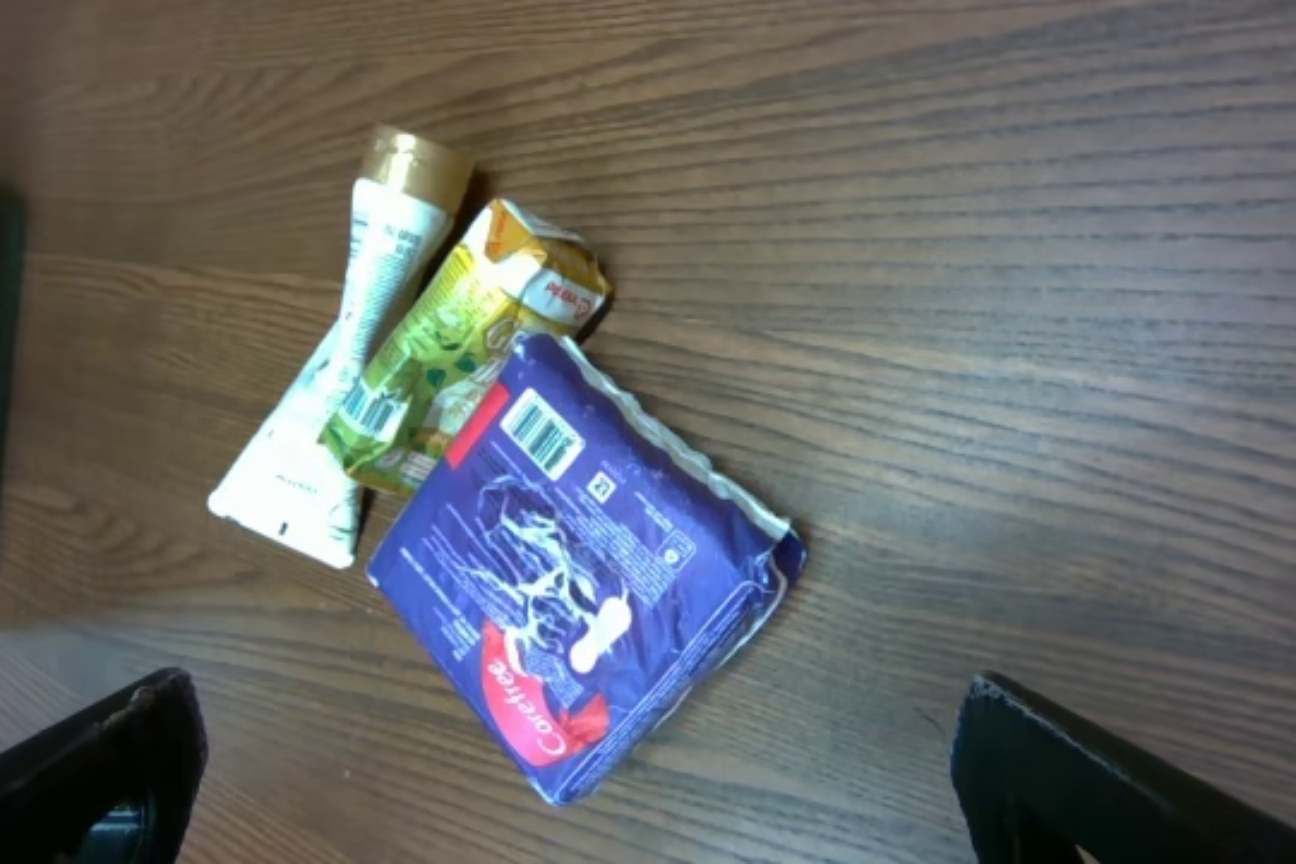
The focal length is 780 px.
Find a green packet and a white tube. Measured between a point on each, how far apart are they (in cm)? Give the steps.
Green packet: pixel (519, 284), depth: about 29.9 cm
White tube: pixel (289, 495), depth: about 36.6 cm
Offset across the image: about 14.3 cm
Depth offset = 36.6 - 29.9 = 6.7 cm
Straight-line distance = sqrt(offset across the image^2 + depth offset^2) = sqrt(14.3^2 + 6.7^2) = 15.8 cm
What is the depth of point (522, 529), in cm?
28.5
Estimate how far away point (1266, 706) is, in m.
0.226
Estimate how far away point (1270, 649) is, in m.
0.227
